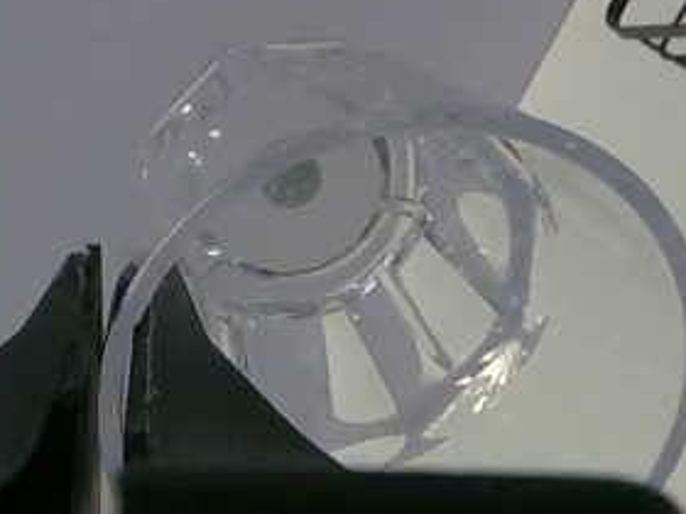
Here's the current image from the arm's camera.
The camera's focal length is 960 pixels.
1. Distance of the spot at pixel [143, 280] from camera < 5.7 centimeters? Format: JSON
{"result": false}
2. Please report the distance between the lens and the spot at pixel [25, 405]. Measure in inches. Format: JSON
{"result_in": 3.4}
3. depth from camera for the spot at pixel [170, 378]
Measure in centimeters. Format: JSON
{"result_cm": 9.6}
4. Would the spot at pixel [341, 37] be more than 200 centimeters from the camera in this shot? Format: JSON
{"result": false}
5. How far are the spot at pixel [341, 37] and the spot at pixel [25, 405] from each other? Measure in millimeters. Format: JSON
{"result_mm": 690}
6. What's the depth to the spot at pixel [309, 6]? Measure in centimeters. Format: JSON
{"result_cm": 73.5}
